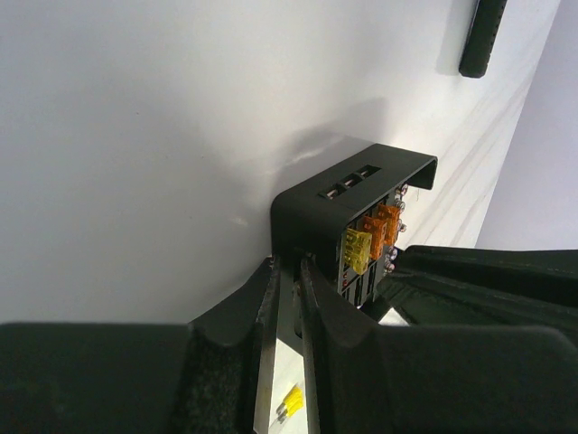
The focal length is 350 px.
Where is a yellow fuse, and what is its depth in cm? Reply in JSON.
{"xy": [358, 241], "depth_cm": 14.1}
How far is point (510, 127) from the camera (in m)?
0.49
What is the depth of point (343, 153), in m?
0.17
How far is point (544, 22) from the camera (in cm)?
42.2
